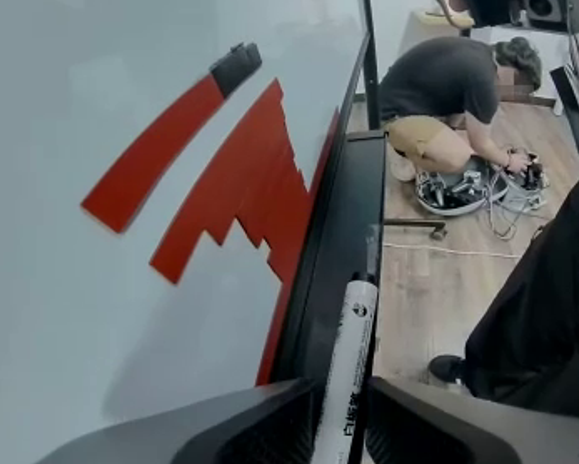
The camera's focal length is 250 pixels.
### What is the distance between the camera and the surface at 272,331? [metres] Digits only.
0.119

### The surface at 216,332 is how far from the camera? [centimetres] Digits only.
8.3

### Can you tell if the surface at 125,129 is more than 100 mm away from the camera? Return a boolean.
False

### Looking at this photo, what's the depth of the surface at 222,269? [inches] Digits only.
3.5

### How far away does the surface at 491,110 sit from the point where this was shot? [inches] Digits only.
28.8

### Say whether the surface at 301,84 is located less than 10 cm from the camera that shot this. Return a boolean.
False

